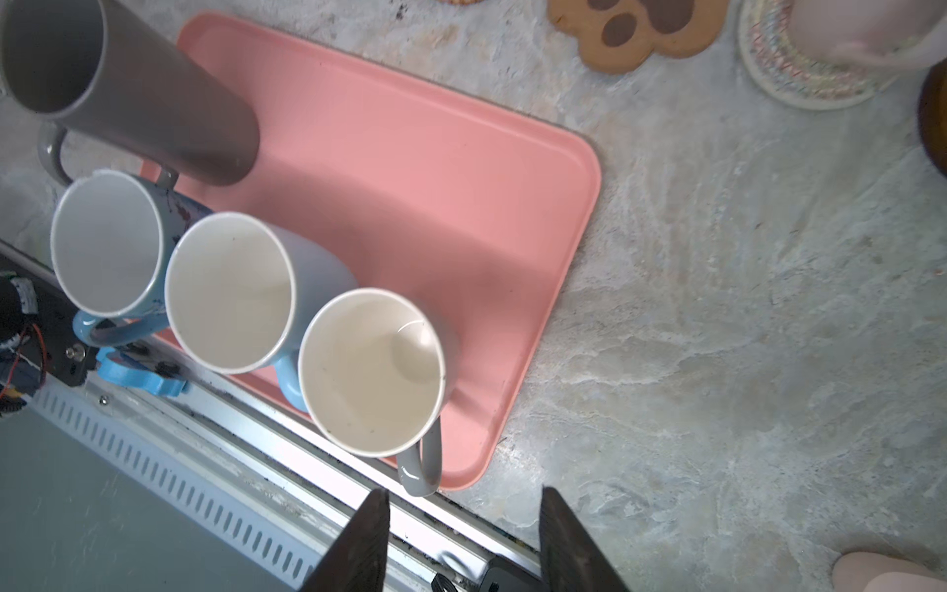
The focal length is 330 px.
Query: Hey, are your fingertips off to the left of the cream-lined blue-handled cup at (123, 220)?
Result: No.
Query: is the grey mug at (103, 79) down or up from the cream-lined blue-handled cup at (123, 220) in the photo? one word answer
Result: Up.
Query: In the frame, is the grey mug at (103, 79) left or right of the gripper jaws?
Result: Left.
